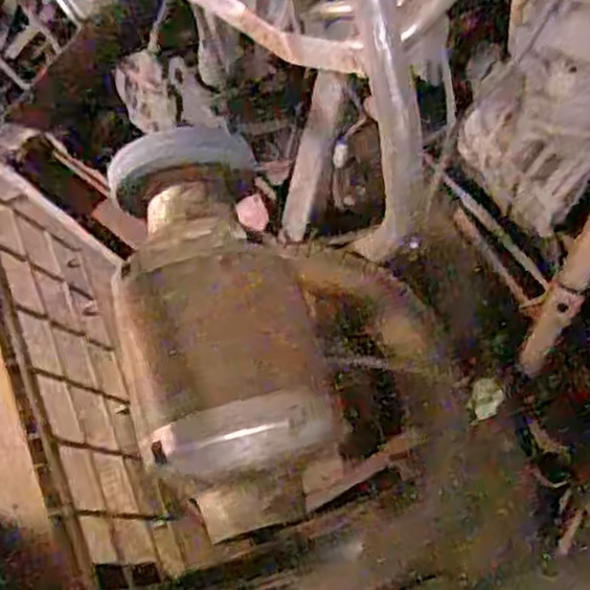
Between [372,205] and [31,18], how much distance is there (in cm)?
68.8

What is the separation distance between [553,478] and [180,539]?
70.2 centimetres

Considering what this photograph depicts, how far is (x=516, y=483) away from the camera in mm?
1143

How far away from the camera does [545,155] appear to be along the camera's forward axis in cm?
101.9

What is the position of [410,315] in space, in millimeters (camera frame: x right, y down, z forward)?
(173, 31, 1150)

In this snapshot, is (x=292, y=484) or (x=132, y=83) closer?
(x=292, y=484)

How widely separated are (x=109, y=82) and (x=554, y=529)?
961 millimetres

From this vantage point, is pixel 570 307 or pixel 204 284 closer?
pixel 204 284

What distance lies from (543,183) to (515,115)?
0.12 metres

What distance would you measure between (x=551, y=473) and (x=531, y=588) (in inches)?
6.52

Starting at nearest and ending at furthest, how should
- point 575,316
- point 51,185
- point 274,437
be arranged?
point 274,437, point 575,316, point 51,185

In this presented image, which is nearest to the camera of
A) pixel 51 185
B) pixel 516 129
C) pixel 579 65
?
pixel 579 65

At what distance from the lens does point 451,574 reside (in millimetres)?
1120

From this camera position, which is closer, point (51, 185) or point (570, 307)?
point (570, 307)

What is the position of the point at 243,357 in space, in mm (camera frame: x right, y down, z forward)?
(-41, 50, 628)

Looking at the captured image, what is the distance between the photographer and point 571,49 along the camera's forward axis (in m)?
0.84

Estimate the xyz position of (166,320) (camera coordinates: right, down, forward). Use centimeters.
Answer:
(-10.1, 2.0, 63.0)

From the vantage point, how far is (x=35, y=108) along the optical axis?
1.33 metres

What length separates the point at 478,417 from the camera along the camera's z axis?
46.36 inches

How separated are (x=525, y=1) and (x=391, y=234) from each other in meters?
0.40

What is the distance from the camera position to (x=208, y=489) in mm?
606

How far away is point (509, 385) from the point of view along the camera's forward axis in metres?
1.16

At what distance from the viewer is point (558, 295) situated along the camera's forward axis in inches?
43.64
